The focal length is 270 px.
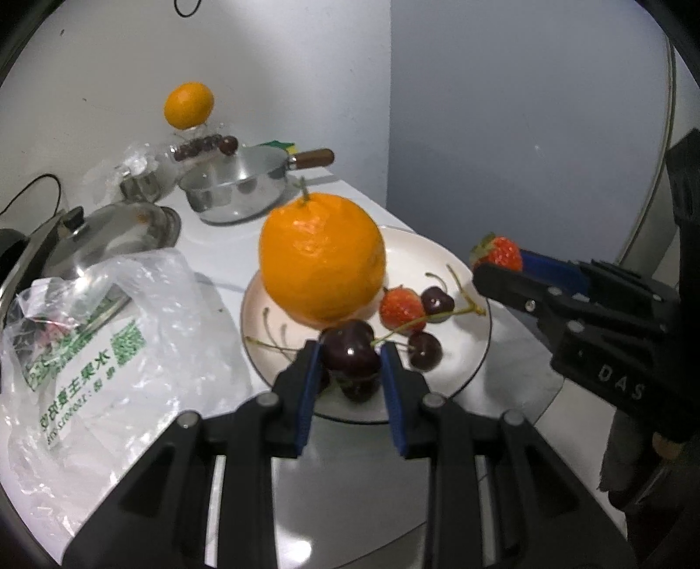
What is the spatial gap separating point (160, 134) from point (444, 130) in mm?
579

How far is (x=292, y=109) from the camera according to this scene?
539mm

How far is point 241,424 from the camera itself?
0.063m

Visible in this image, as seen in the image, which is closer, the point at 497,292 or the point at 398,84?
the point at 497,292

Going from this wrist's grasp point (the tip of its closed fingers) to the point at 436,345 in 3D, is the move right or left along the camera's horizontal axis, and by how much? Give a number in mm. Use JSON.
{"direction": "right", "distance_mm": 58}

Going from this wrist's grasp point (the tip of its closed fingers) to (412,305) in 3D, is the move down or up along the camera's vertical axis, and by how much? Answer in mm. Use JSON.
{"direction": "up", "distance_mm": 20}

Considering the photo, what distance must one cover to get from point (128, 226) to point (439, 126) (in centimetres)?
49.8

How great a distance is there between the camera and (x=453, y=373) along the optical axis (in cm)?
15.8

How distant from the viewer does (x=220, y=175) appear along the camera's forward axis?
1.096ft

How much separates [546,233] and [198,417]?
0.401 metres

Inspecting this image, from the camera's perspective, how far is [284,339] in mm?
189

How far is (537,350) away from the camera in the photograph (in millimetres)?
183

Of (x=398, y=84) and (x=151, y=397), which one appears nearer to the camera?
(x=151, y=397)

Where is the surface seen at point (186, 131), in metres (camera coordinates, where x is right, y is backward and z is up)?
(-0.285, -0.351, 0.267)

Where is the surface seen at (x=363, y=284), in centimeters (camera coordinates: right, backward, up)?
(0.9, -16.3, -0.1)

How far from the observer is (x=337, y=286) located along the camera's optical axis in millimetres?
156

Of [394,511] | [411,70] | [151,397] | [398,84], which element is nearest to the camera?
[394,511]

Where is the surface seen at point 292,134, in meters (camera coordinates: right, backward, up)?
(-0.139, -0.580, 0.368)

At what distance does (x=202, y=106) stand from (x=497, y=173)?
484 mm

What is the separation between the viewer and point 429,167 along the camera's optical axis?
436 millimetres

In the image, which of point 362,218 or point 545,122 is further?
point 545,122

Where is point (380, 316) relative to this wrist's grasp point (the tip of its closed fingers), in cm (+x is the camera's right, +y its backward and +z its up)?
(2.3, -5.7, 1.1)

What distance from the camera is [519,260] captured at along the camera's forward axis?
0.426ft

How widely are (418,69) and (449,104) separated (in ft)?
0.298

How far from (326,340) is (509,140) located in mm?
355

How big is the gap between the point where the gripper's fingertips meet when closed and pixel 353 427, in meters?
0.062

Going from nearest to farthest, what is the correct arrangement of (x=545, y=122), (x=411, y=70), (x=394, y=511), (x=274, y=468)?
1. (x=394, y=511)
2. (x=274, y=468)
3. (x=545, y=122)
4. (x=411, y=70)
